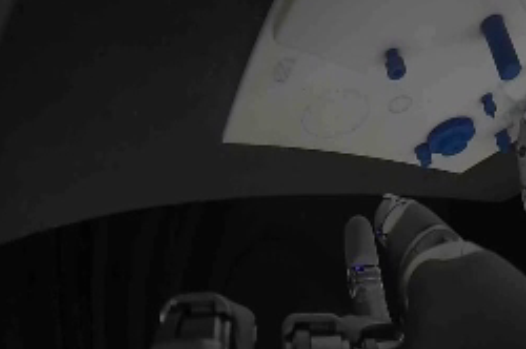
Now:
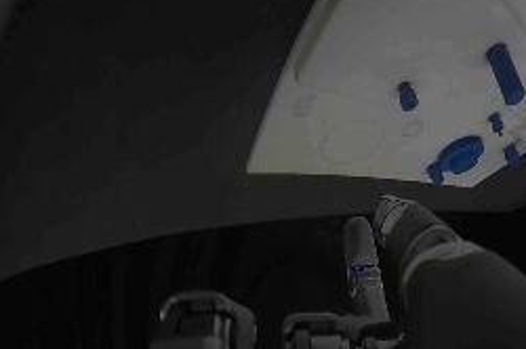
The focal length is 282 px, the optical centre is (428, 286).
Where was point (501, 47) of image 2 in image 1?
[498, 19]
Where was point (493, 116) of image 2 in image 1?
[485, 97]
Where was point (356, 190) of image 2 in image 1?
[340, 167]
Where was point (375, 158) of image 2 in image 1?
[360, 134]
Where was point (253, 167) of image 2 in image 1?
[230, 135]
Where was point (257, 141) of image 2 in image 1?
[234, 107]
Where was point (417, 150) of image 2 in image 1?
[405, 128]
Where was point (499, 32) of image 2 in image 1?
[496, 3]
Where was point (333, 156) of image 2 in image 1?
[315, 128]
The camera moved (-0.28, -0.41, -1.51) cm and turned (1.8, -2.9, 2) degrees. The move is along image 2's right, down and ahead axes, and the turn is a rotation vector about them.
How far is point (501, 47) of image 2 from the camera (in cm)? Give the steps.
Match in image 1: (498, 19)
Lens distortion: too large to triangulate
Estimated depth ≈ 17.6 cm
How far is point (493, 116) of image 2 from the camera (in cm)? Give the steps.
Match in image 1: (485, 97)
Lens distortion: too large to triangulate
Estimated depth ≈ 29.4 cm
